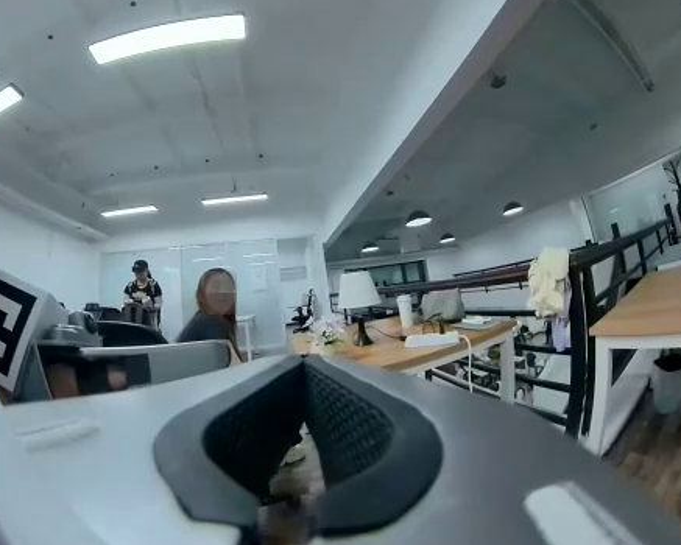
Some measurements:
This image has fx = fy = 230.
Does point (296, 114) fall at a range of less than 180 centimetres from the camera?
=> Nope
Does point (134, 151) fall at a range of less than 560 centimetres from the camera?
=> Yep
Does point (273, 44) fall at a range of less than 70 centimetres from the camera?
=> Nope
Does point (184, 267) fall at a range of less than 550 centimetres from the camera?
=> Yep
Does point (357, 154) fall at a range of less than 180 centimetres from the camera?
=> Nope
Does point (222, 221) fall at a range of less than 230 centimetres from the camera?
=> Nope
